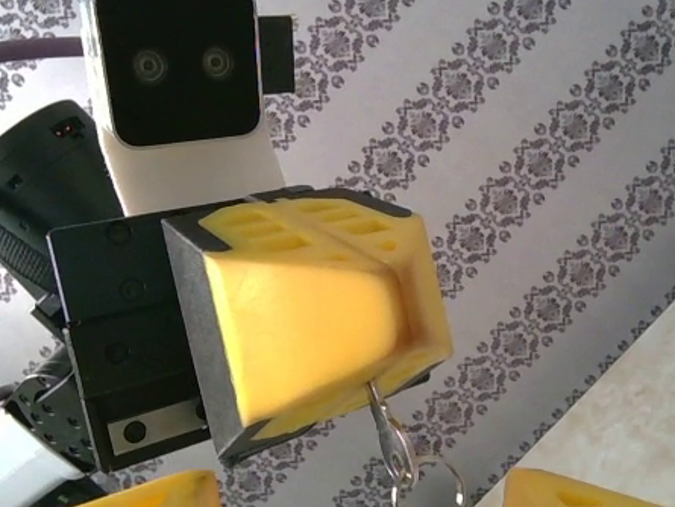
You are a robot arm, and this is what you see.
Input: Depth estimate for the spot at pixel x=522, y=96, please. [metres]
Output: About 0.695 metres.
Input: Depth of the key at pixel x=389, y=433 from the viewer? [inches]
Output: It's about 4.9 inches away.
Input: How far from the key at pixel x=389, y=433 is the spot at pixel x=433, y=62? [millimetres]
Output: ~629 millimetres
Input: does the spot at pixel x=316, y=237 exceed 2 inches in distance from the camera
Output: yes
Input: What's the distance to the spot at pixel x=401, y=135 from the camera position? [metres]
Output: Roughly 0.701 metres from the viewpoint.
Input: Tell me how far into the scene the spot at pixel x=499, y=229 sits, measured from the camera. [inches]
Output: The camera is 28.2 inches from the spot at pixel x=499, y=229.
